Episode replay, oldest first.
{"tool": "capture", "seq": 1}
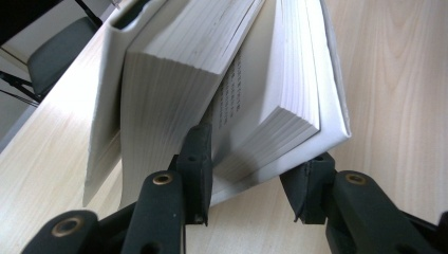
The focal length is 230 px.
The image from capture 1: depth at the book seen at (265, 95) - 0.08 m.
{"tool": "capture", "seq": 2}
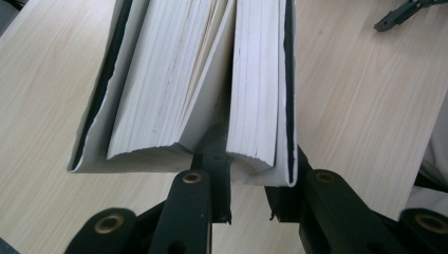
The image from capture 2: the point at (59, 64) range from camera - 0.33 m.
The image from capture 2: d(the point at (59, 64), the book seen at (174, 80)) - 0.34 m.
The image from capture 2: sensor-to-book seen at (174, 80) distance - 0.08 m.
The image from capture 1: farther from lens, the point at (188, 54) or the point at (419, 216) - The point at (419, 216).
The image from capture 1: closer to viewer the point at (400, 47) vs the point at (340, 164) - The point at (340, 164).
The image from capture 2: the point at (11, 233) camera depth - 0.28 m.
